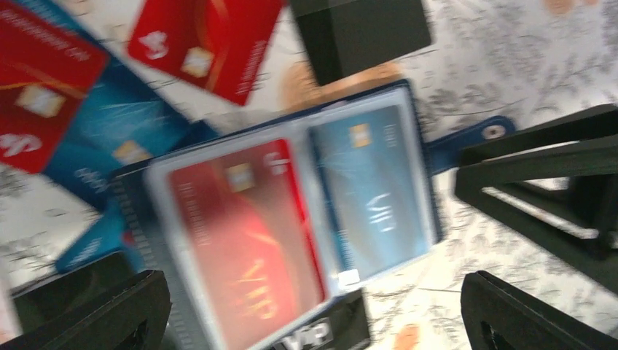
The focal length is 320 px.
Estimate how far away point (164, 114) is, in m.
0.135
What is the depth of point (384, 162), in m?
0.166
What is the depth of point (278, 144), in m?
0.141
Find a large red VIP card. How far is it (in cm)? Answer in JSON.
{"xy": [237, 195], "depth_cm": 13.4}
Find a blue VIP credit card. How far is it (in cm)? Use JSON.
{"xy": [361, 149], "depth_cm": 16.1}
